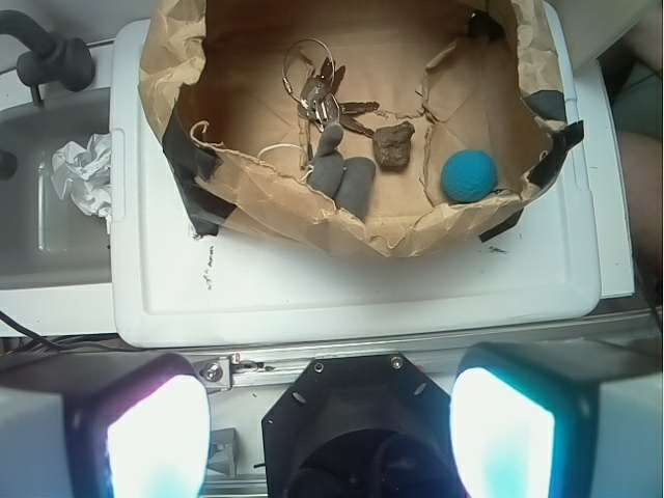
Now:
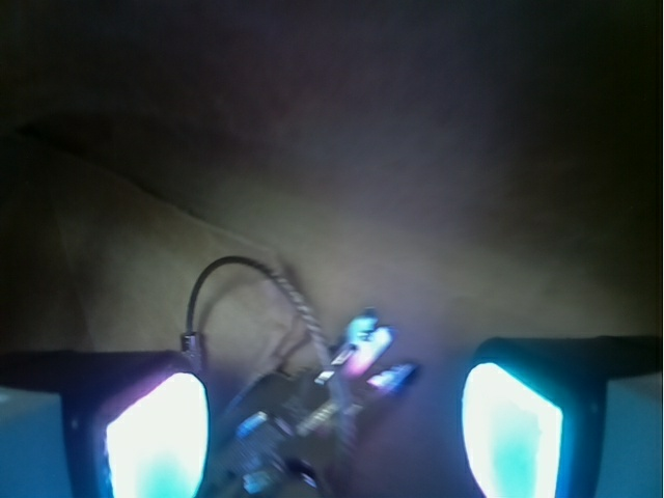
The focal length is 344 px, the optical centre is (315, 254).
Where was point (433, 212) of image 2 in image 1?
[331, 27]
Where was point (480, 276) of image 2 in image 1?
[350, 38]
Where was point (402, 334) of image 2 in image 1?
[337, 59]
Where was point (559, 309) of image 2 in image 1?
[372, 38]
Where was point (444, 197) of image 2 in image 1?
[332, 22]
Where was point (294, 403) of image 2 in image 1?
[317, 85]
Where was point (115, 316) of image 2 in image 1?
[259, 88]
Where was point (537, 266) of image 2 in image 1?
[362, 30]
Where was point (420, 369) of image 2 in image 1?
[345, 65]
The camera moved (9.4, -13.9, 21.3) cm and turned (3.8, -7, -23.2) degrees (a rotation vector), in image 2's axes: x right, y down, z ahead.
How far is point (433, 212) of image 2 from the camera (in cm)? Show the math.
In image 1: (331, 27)
Lens distortion: too large to triangulate
Depth by eye ≈ 7.8 cm
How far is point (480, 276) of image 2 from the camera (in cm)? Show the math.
In image 1: (350, 38)
Lens distortion: too large to triangulate
Depth by eye ≈ 7.8 cm
